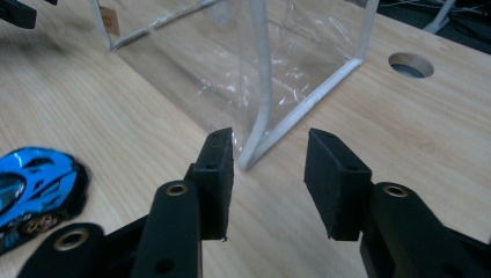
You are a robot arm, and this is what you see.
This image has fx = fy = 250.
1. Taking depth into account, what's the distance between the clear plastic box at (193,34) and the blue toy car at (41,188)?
9.8 inches
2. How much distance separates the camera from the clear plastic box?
13.3 inches
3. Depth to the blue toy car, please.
7.0 inches
